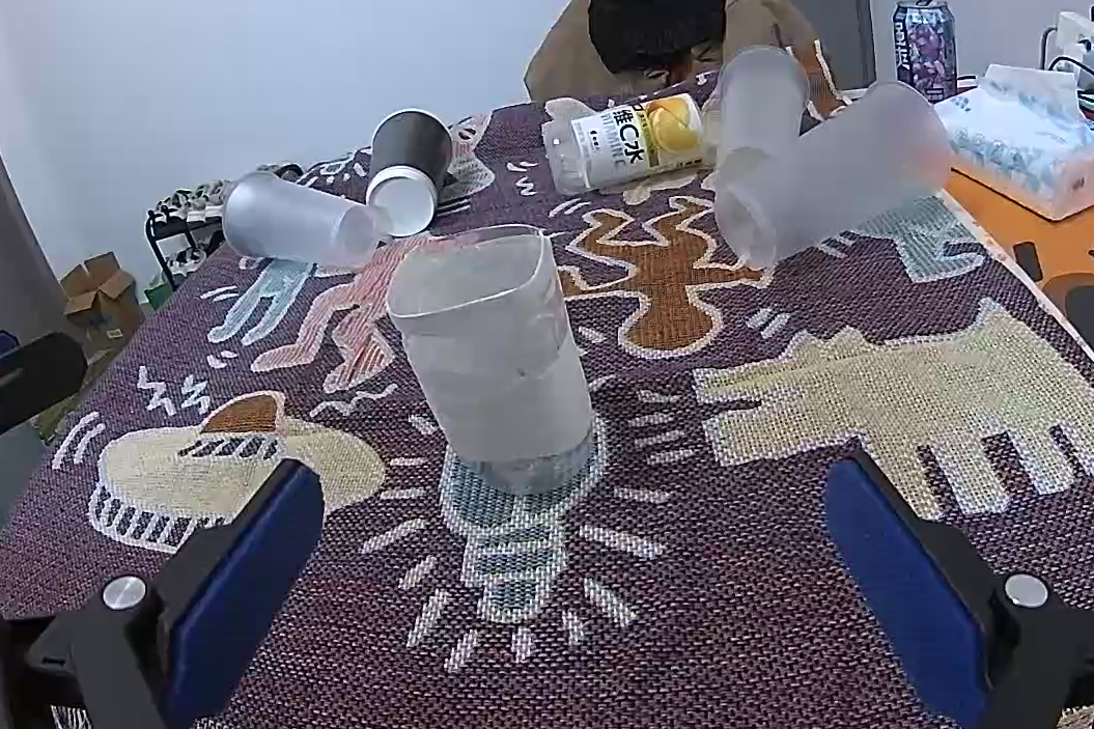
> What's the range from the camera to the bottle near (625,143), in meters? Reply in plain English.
The bottle near (625,143) lies at roughly 0.511 m from the camera.
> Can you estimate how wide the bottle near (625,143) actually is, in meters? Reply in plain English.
To fit around the bottle near (625,143), the fingers should spread 0.063 m.
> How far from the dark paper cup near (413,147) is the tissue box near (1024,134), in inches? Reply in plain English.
The segment joining the tissue box near (1024,134) and the dark paper cup near (413,147) has a length of 20.3 in.
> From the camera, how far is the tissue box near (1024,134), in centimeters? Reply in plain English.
The distance between the lens and the tissue box near (1024,134) is 35.9 cm.
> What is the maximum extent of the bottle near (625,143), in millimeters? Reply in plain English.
End to end, the bottle near (625,143) spans about 132 mm.
